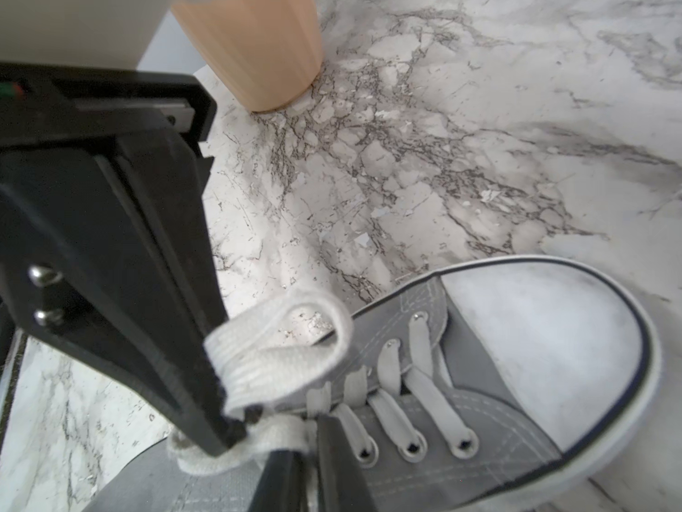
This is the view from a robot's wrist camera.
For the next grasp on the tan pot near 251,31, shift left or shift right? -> left
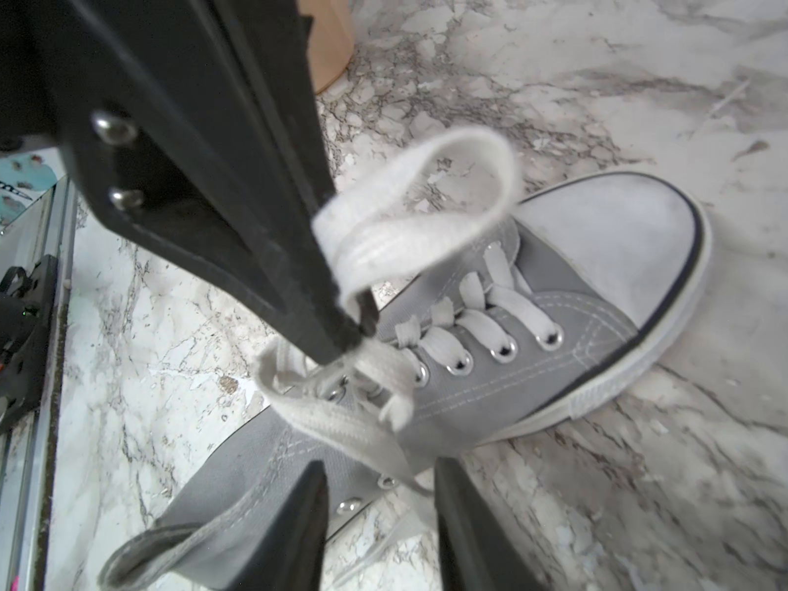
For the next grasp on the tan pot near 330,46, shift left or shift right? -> left
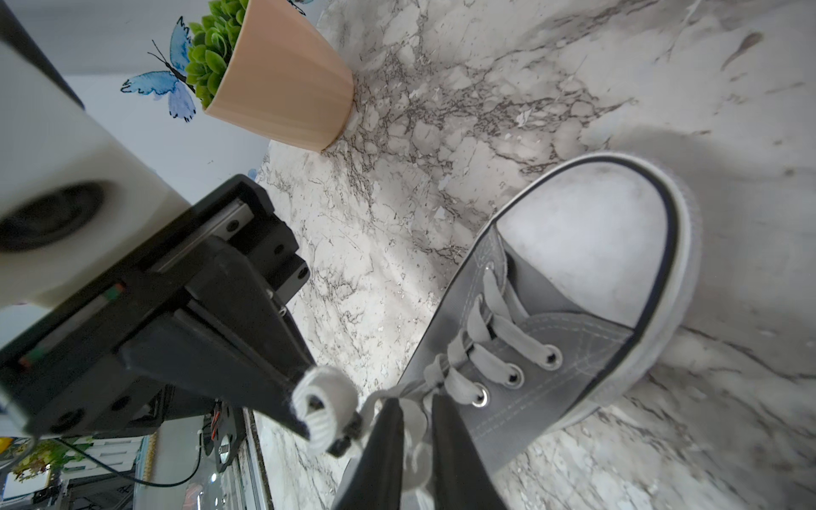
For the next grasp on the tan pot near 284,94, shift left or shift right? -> left
